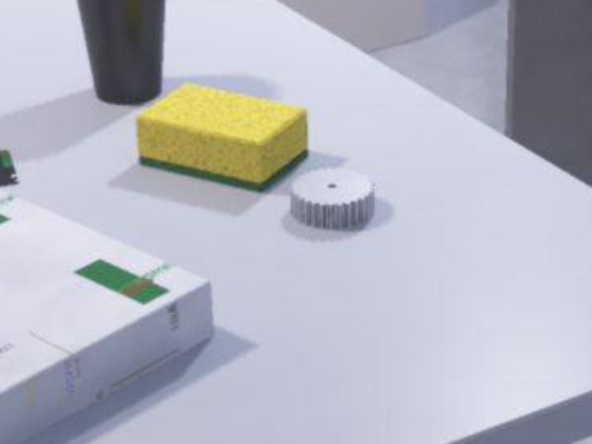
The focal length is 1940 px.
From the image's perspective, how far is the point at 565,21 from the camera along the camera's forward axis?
7.427 feet

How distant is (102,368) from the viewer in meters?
1.015

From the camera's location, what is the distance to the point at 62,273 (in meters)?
1.072

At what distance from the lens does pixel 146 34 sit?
1336 millimetres

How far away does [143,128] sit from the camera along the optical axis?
125.7 cm

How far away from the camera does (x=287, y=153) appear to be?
1249 millimetres

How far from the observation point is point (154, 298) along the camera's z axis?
1.043 meters
